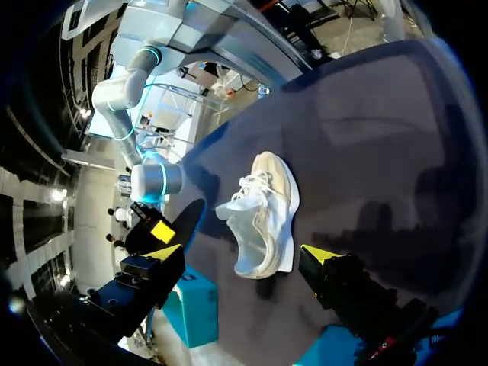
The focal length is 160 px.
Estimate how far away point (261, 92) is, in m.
1.141
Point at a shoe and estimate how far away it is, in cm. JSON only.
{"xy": [263, 216], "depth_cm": 28.3}
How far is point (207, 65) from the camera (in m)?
1.939
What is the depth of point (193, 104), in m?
3.088
